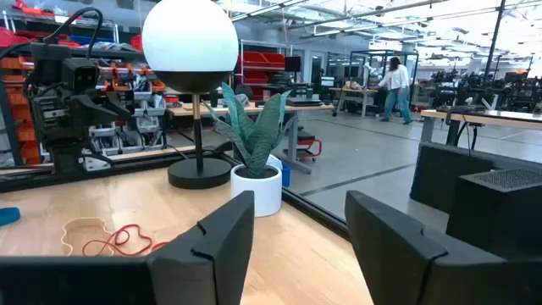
**Question:** Say how far the tool tip is from the potted plant seen at [255, 136]. No need to be exact.
**Answer:** 36 centimeters

